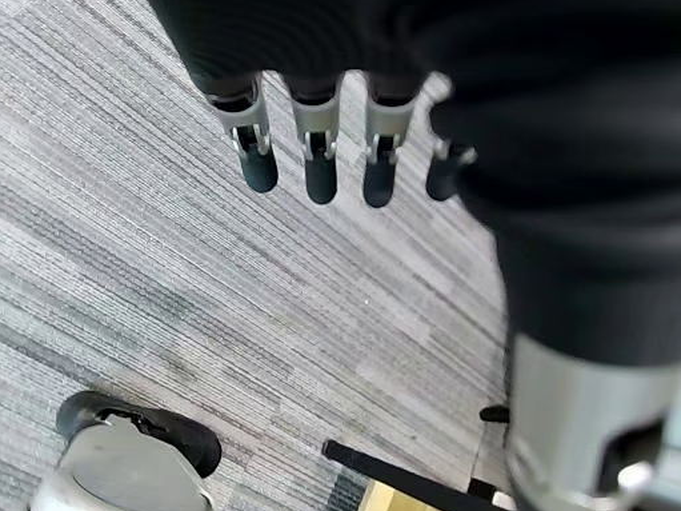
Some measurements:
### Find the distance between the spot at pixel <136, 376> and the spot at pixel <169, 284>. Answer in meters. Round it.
0.11m

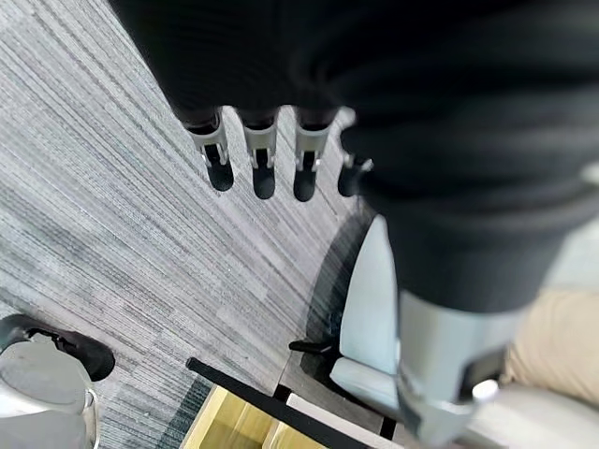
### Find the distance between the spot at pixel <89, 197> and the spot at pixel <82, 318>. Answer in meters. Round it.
0.21m

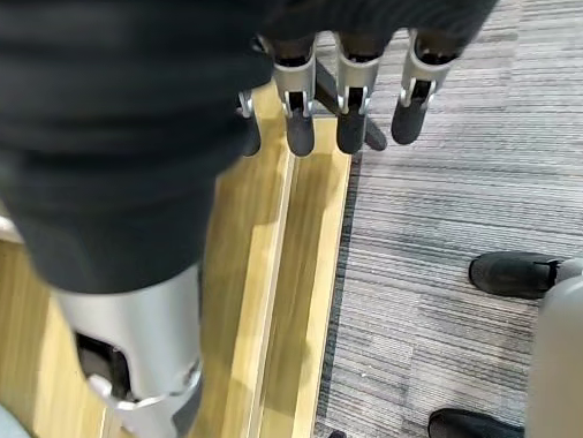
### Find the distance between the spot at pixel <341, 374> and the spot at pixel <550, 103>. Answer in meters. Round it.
0.53m

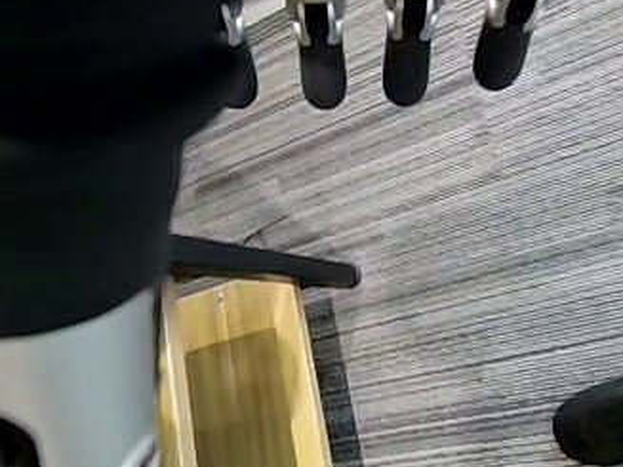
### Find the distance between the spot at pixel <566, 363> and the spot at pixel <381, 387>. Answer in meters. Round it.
0.18m

